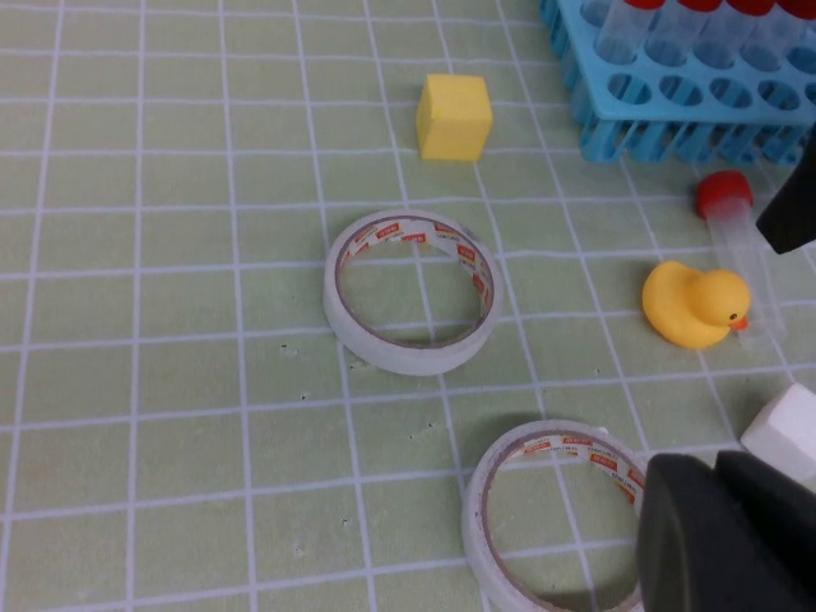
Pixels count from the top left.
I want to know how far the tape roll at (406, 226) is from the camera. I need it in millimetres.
447 mm

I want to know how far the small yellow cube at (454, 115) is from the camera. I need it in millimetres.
469 mm

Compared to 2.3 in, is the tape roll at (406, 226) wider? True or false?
True

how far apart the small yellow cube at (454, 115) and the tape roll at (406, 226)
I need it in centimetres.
7.8 cm

